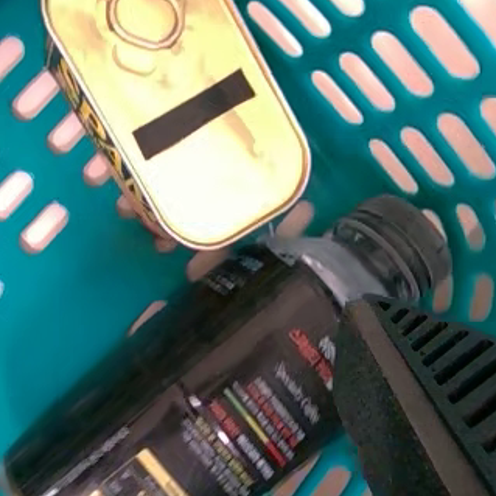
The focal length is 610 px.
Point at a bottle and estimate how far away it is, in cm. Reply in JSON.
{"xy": [182, 420], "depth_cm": 18.1}
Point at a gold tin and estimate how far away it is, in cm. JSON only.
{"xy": [173, 84], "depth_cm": 19.2}
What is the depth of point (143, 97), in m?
0.19
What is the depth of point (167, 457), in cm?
18.0
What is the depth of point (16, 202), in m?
0.23
